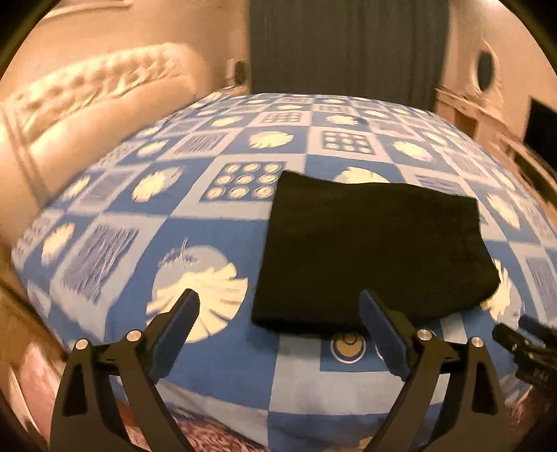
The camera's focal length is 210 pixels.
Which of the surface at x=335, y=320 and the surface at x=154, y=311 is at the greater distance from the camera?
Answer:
surface at x=154, y=311
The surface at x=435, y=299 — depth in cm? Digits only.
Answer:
17.3
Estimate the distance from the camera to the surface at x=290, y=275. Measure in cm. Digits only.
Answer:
20.6
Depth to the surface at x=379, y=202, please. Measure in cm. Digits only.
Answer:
26.1
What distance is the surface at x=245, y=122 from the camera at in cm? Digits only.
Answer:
76.4
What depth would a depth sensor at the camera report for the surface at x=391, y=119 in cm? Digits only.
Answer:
83.8
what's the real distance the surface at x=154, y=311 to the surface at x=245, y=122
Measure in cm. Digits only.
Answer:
76.2
